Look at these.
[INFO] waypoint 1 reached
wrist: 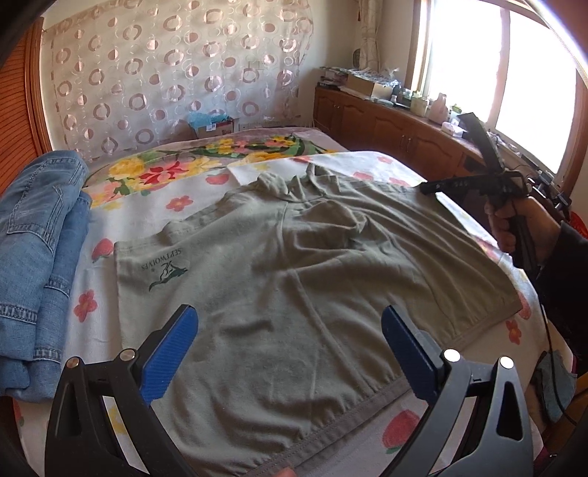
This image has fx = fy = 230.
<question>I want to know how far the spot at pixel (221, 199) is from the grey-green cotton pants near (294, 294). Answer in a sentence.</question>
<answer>I get 6 inches.</answer>
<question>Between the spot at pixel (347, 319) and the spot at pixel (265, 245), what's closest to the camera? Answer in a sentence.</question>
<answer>The spot at pixel (347, 319) is nearer the lens.</answer>
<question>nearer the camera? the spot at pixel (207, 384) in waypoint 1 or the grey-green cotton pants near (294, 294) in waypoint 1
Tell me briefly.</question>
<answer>Closer: the spot at pixel (207, 384) in waypoint 1</answer>
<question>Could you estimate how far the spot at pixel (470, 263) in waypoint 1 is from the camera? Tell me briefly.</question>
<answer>8 inches or so.</answer>
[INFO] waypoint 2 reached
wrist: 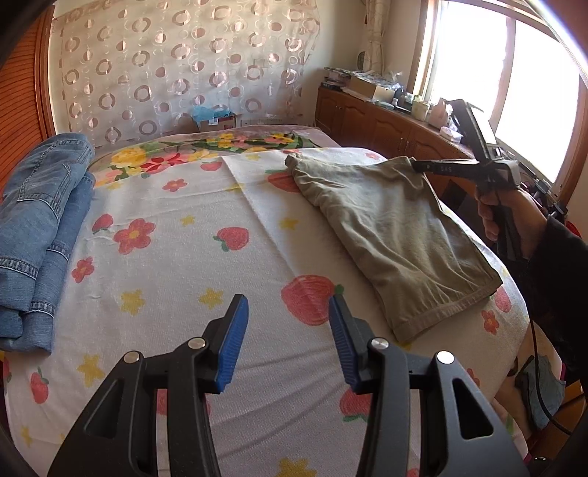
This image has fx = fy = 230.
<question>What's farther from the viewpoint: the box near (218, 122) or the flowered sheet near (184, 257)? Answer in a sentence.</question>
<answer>The box is farther.</answer>
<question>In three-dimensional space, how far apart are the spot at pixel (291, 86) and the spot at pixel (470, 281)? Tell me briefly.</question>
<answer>About 83 inches.</answer>
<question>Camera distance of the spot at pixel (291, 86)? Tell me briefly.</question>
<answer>Around 66 inches.</answer>
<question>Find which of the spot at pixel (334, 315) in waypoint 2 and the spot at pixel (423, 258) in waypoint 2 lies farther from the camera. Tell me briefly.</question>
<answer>Farther: the spot at pixel (423, 258) in waypoint 2</answer>
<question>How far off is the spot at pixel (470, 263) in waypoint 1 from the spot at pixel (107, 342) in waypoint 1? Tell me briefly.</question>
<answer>Estimated: 15 inches.</answer>
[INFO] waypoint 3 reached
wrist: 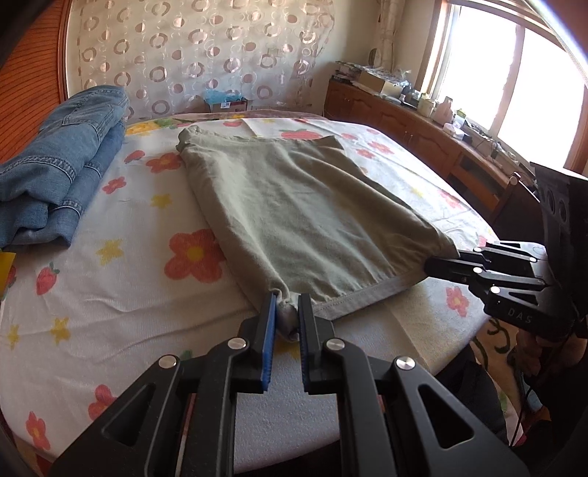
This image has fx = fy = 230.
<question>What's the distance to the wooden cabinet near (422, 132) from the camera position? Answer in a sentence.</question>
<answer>I'd estimate 45 inches.</answer>
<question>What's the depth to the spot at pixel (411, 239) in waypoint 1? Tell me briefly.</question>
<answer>Around 9 inches.</answer>
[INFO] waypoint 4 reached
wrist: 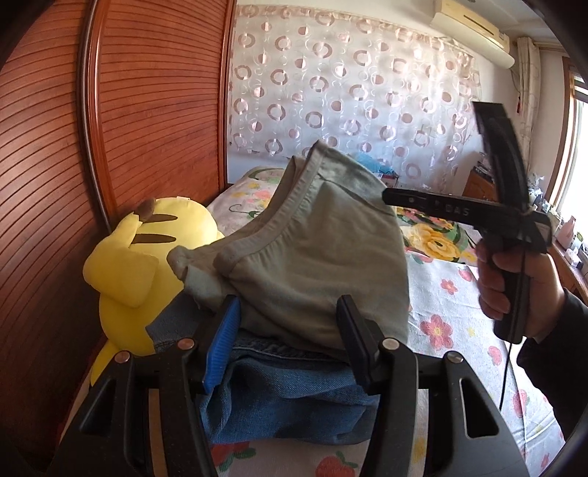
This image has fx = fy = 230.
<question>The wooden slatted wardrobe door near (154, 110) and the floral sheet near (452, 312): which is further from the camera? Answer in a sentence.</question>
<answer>I think the wooden slatted wardrobe door.</answer>
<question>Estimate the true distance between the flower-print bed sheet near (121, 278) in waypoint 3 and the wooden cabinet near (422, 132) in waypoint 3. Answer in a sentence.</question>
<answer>It comes to 63 inches.</answer>
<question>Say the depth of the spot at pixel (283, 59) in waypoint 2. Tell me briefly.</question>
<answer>About 57 inches.</answer>
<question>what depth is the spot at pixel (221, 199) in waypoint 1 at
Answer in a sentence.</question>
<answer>It's 10 inches away.</answer>
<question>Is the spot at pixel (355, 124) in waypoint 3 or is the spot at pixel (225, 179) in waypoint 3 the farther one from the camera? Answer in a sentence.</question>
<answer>The spot at pixel (355, 124) in waypoint 3 is the farther one.</answer>
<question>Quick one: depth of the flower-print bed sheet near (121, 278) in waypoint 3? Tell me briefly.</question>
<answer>Depth: 5 inches.</answer>
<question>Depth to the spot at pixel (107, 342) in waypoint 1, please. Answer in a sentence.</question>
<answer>I'd estimate 5 inches.</answer>
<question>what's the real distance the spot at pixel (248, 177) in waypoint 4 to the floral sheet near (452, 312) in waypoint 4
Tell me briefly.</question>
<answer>About 43 inches apart.</answer>
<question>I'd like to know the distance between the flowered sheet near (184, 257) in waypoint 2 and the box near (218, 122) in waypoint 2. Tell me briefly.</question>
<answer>Approximately 67 inches.</answer>
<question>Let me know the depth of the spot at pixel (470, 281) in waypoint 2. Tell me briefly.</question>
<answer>8 inches.</answer>
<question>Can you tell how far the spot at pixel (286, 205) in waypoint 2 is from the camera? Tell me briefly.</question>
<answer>Roughly 11 inches.</answer>
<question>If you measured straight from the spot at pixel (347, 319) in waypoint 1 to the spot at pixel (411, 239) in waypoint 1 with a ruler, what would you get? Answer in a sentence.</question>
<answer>That's roughly 5 inches.</answer>
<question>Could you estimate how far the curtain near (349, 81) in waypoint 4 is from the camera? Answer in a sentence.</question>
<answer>Its depth is about 54 inches.</answer>
